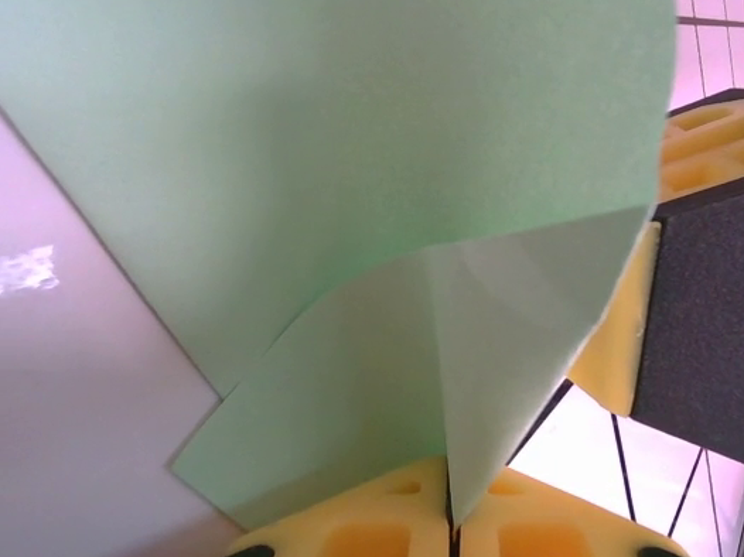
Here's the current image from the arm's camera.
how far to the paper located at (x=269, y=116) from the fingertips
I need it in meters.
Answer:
It's 0.066m.
